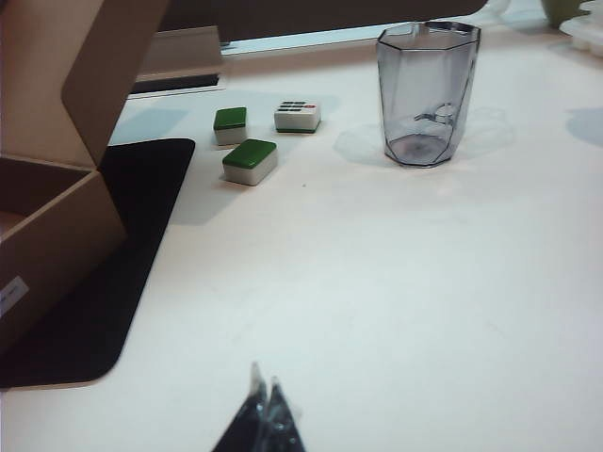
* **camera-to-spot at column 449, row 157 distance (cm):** 38
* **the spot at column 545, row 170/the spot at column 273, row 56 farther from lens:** spot at column 273, row 56
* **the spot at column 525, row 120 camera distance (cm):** 43
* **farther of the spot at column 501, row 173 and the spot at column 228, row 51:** spot at column 228, row 51
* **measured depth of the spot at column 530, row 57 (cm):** 56
